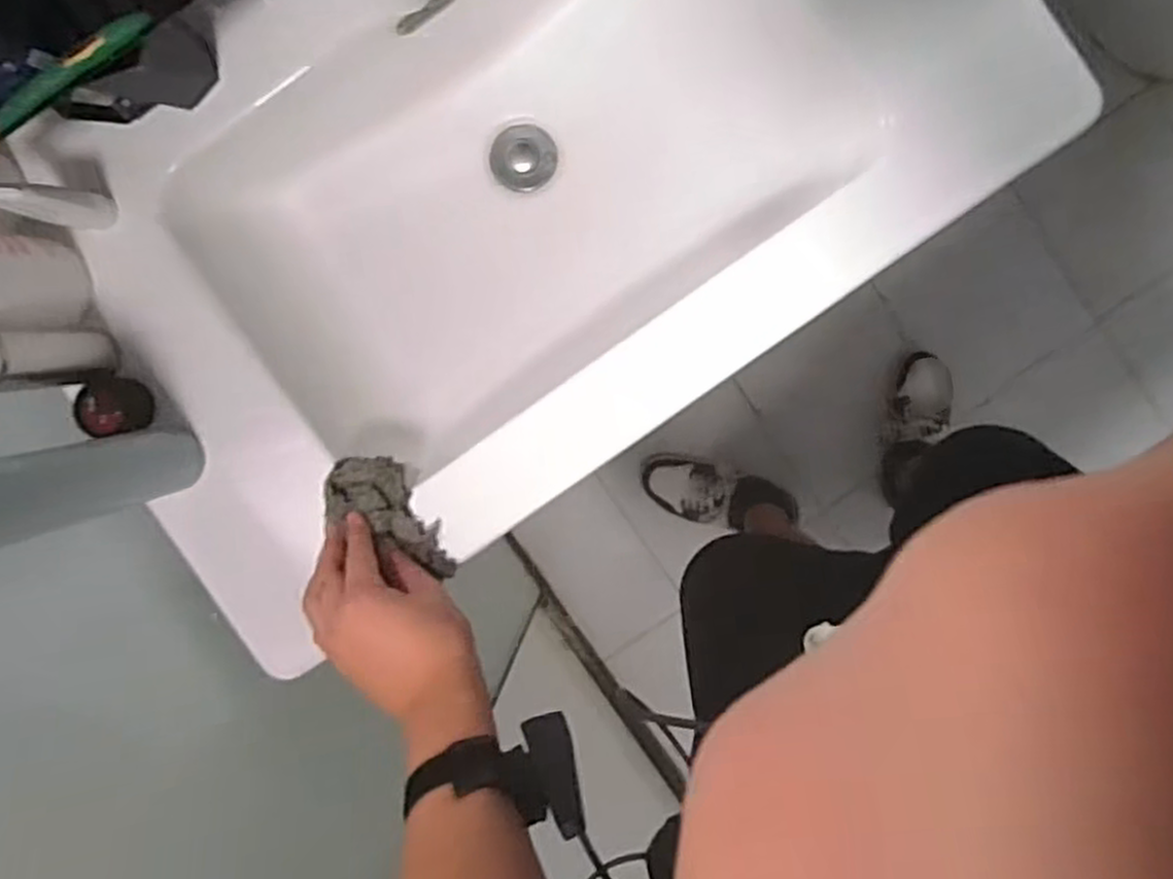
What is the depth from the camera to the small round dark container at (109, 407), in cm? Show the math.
Edges: (72, 407), (156, 407)
Actual span across the line of sight ≈ 6.5 cm
Span in the image = 156 - 72 = 84 px
Focal length ≈ 800 px
Depth = focal length * actual span / span in the image = 800 * 6.5 / 84 = 61.9 cm
